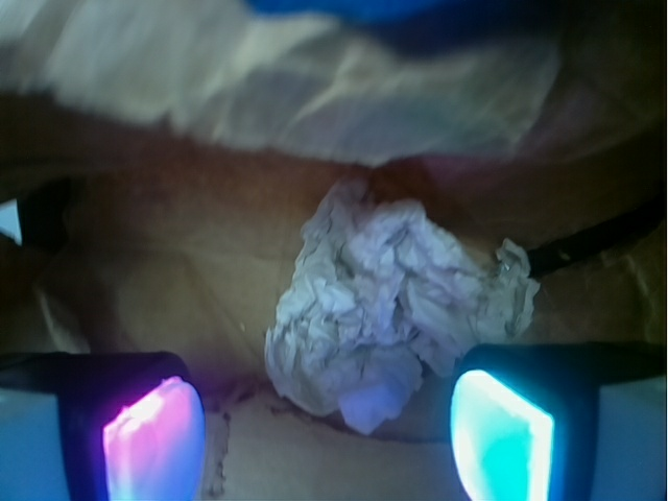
Question: How far away from the viewer does the spot at pixel (161,348) sit? Use cm. Use a full sentence.
Answer: Relative to the camera, the spot at pixel (161,348) sits at a depth of 11.1 cm.

Question: Distance of the spot at pixel (119,256) from the lens? Use cm. Use a full sentence.
Answer: From the viewpoint of this photo, the spot at pixel (119,256) is 12.0 cm away.

Question: Find the distance between the spot at pixel (335,402) and the camera. Use cm. Use a full sentence.
Answer: The spot at pixel (335,402) sits 9.4 cm from the camera.

Question: How far would I have to move to get from the spot at pixel (631,336) to the spot at pixel (335,402) in a straight line? Use cm. Use a full sentence.
Answer: Going straight from the spot at pixel (631,336) to the spot at pixel (335,402) covers 7.4 cm.

Question: What's the depth of the spot at pixel (631,336) in this frame? Use cm. Use a full sentence.
Answer: Relative to the camera, the spot at pixel (631,336) sits at a depth of 7.2 cm.

Question: Does the gap between the lens and the spot at pixel (105,208) exceed 19 cm? (yes/no)
Answer: no

Question: Estimate the distance that separates the spot at pixel (119,256) and the spot at pixel (105,208). Use cm. Use a full sentence.
Answer: The segment joining the spot at pixel (119,256) and the spot at pixel (105,208) has a length of 1.7 cm.

